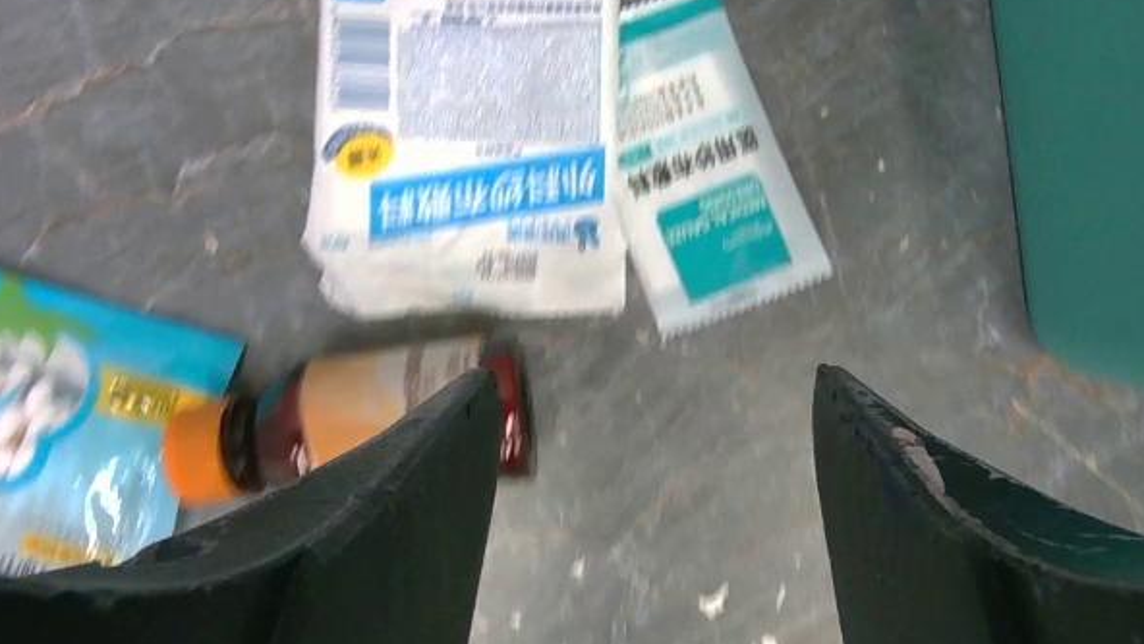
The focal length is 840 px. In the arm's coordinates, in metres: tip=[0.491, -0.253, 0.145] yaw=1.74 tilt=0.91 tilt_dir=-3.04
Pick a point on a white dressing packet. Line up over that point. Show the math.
White dressing packet: pixel (460, 221)
Spot straight below the gripper: (626, 349)
Gap right in the image ≈ -0.050 m
Gap up in the image ≈ 0.040 m
Image right, in the arm's axes = (cos(yaw), sin(yaw)) = (cos(1.74), sin(1.74)) = (-0.168, 0.986)
Image up, in the arm's axes = (-sin(yaw), cos(yaw)) = (-0.986, -0.168)
Move = gap right · image right + gap up · image up = -0.050 · (-0.168, 0.986) + 0.040 · (-0.986, -0.168) = (-0.031, -0.056) m
New position = tip + move = (0.491, -0.253) + (-0.031, -0.056) = (0.460, -0.309) m
Length of the move = √((-0.031)² + (-0.056)²) = 0.064 m
Lined up before moving (within 0.02 m)? 0.064 ≥ 0.02, so no
